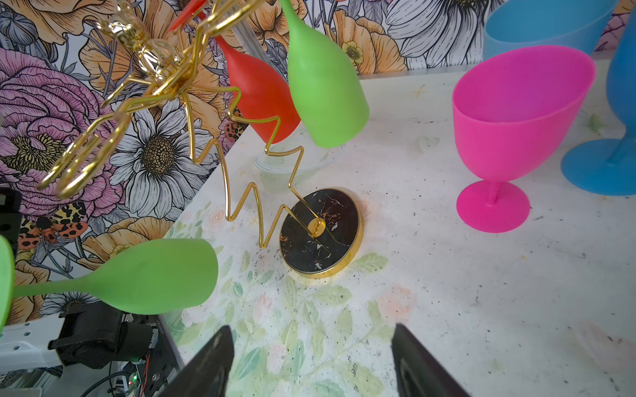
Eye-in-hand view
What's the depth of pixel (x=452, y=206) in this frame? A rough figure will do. Roughly 31 cm
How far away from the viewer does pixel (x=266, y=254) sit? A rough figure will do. Roughly 44 cm
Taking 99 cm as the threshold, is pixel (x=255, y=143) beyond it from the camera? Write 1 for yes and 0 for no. 0
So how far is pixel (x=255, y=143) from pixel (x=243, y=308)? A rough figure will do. Roughly 45 cm
